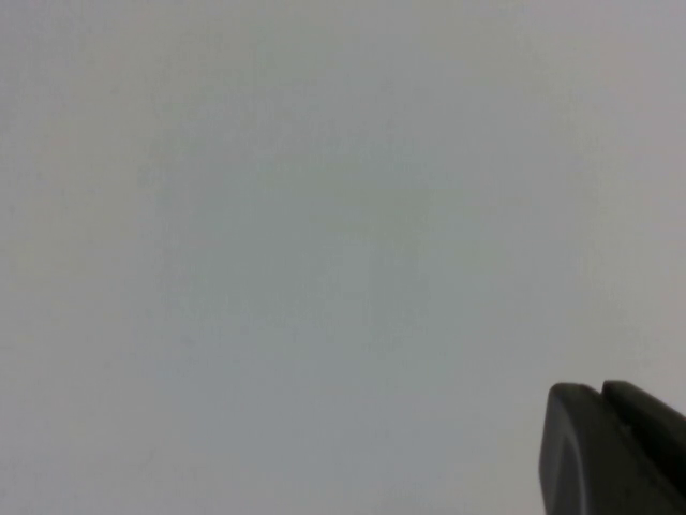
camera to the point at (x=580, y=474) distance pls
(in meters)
approximately 0.084 m
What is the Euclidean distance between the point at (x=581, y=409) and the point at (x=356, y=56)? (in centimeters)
approximately 34.6 cm
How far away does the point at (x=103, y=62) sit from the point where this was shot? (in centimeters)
approximately 41.6 cm
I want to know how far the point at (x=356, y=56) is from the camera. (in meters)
approximately 0.407 m
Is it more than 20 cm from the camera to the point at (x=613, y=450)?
no
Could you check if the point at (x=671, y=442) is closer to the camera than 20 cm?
yes
